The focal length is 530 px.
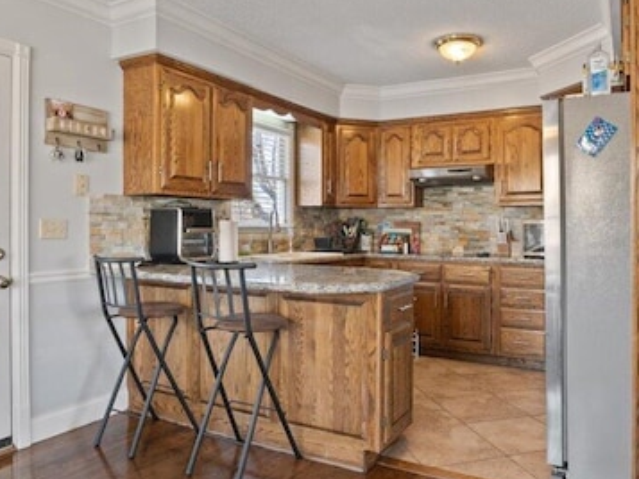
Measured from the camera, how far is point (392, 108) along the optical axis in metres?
5.53

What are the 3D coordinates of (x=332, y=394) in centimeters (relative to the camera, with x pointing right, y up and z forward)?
(7, -79, 272)

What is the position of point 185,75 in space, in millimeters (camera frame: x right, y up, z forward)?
(-901, 1109, 3683)

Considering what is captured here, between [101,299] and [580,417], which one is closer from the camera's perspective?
[580,417]

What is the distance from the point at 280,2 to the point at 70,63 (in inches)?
52.6

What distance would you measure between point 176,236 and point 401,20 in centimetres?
214

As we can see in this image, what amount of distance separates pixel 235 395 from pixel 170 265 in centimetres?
102

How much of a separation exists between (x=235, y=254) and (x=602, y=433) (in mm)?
2211

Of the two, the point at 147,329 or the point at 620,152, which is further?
the point at 147,329

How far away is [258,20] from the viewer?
3.74 m

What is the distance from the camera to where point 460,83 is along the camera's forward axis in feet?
16.8

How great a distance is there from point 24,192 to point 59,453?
1434 millimetres

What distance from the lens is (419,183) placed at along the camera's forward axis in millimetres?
5501

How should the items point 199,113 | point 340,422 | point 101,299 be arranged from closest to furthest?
point 340,422, point 101,299, point 199,113

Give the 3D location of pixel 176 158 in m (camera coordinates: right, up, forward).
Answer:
(-0.94, 0.54, 3.62)

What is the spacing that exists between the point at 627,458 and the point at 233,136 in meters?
3.25

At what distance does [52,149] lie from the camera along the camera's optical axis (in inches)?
127

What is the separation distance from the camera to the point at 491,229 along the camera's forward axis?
5395 mm

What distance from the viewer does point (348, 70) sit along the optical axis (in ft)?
16.2

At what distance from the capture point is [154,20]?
11.1 ft

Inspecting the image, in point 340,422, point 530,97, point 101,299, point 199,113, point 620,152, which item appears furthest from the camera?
point 530,97

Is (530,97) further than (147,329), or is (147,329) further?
(530,97)

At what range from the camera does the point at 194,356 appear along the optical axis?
10.6ft
